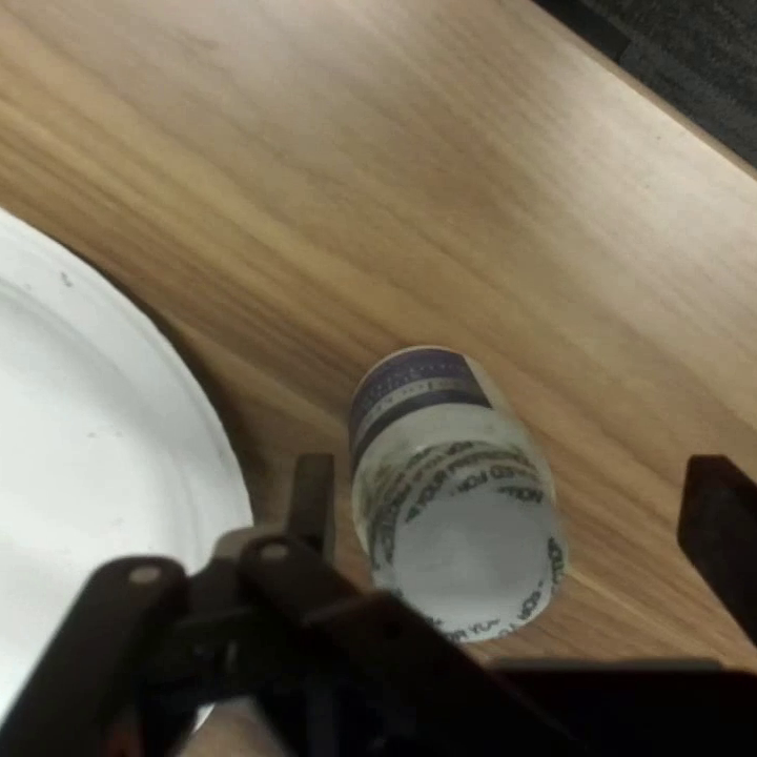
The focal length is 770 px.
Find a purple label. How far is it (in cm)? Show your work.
Pixel: (424, 376)
Endpoints: (349, 423), (470, 368)
Apparent size = sqrt((470 - 349)^2 + (423 - 368)^2) = 133 px
Physical size: about 3.5 cm
Depth = focal length * physical size / apparent size = 770 * 3.5 / 133 = 20.3 cm
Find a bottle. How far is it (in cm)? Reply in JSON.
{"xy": [452, 476], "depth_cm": 15.0}
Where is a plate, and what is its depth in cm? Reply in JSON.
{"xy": [22, 458], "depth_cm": 23.1}
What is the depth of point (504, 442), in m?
0.16
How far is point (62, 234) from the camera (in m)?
0.21
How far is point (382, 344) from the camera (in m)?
0.23
